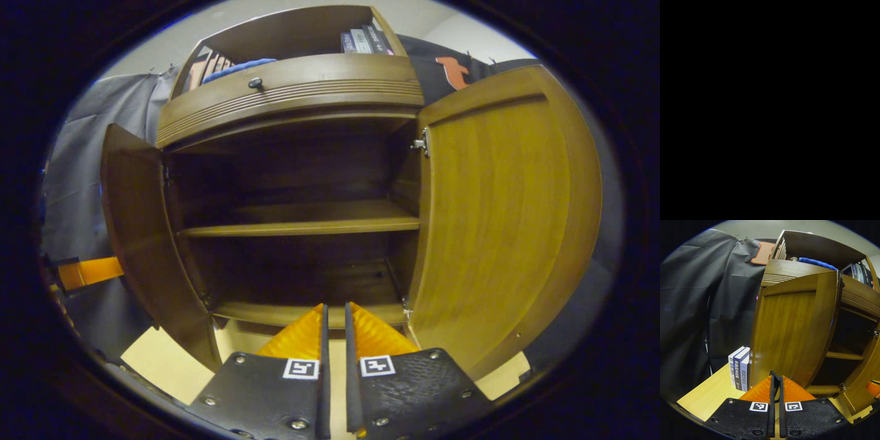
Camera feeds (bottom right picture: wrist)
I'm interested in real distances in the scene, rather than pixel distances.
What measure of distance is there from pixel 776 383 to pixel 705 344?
0.670m

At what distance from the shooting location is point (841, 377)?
0.416 meters

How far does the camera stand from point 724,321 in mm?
627

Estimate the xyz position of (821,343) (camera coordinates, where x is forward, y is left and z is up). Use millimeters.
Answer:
(107, -63, -18)

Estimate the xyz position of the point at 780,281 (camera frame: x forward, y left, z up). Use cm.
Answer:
(27.6, -3.0, 17.9)

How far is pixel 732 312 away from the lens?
643 millimetres

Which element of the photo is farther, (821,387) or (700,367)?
(700,367)

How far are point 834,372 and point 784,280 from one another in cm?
69.0

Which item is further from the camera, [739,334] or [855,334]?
[739,334]

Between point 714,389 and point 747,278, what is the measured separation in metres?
0.836

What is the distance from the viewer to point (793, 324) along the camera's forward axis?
164 millimetres

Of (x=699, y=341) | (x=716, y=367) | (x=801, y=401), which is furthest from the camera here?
(x=716, y=367)

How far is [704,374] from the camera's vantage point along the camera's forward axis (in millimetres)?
603

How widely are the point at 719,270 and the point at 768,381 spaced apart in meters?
0.740

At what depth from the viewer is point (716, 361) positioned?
25.82 inches

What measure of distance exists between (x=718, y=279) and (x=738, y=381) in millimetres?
720

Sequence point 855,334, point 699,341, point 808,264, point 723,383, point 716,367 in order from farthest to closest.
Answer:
point 716,367
point 699,341
point 723,383
point 855,334
point 808,264

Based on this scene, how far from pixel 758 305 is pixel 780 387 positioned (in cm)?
28.6

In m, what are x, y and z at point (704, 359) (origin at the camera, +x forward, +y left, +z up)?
(0.589, 0.499, -0.251)

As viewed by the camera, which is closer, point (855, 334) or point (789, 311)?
point (789, 311)

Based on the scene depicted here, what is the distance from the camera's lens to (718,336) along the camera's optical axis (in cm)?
62.9

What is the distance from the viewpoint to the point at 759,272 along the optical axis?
62.4 centimetres

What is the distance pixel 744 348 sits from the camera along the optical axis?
510 mm
